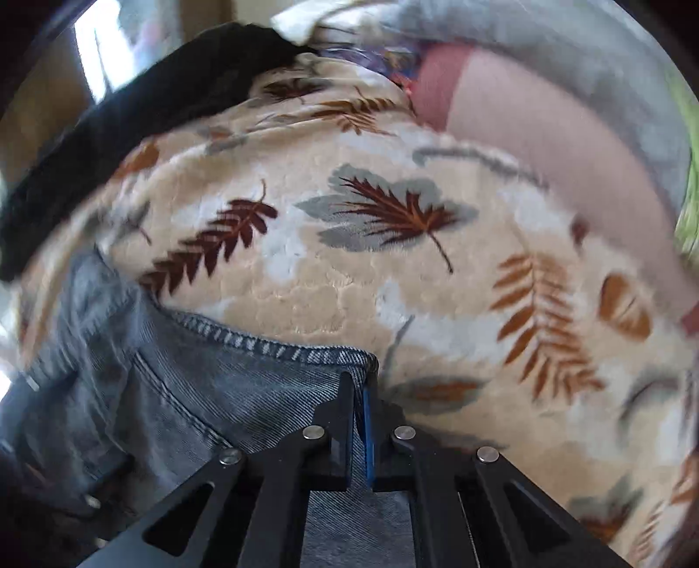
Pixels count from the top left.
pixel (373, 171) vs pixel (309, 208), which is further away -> pixel (373, 171)
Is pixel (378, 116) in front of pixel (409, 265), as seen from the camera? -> nope
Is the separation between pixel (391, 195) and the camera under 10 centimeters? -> nope
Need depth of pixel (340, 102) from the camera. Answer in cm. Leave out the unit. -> 31.4
